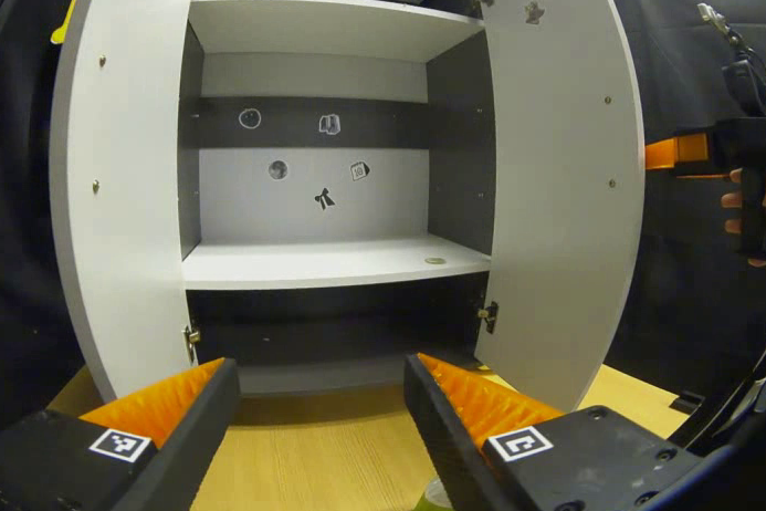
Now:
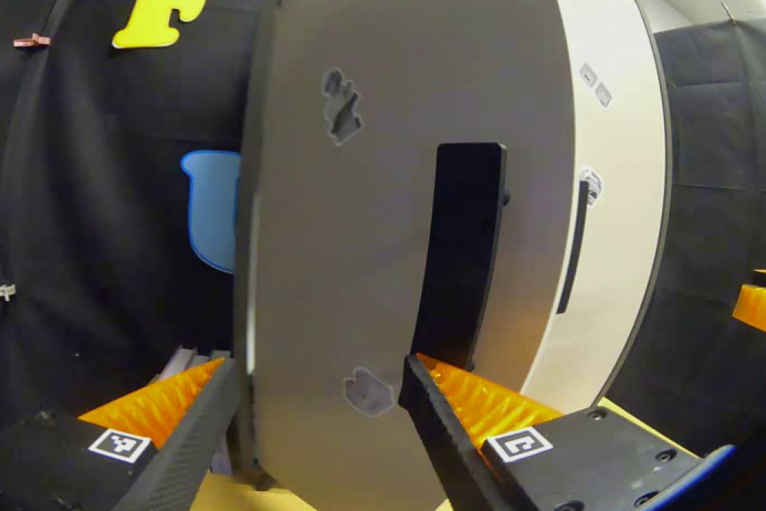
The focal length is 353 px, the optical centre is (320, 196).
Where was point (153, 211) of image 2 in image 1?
hidden
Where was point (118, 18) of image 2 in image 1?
[55, 18]
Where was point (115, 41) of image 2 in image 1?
[52, 39]
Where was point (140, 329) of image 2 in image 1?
hidden
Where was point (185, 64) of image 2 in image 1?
hidden
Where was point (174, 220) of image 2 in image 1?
hidden
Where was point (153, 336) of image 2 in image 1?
hidden
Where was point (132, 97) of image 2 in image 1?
hidden
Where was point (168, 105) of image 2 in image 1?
hidden
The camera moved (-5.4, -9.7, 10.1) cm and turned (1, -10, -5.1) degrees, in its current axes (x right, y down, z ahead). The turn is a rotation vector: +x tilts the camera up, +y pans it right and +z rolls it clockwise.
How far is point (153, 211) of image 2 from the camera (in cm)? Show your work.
In image 1: hidden, so can't triangulate
Depth ≈ 73.9 cm
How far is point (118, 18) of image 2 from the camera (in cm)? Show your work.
In image 1: (55, 18)
Lens distortion: too large to triangulate
Depth ≈ 70.3 cm
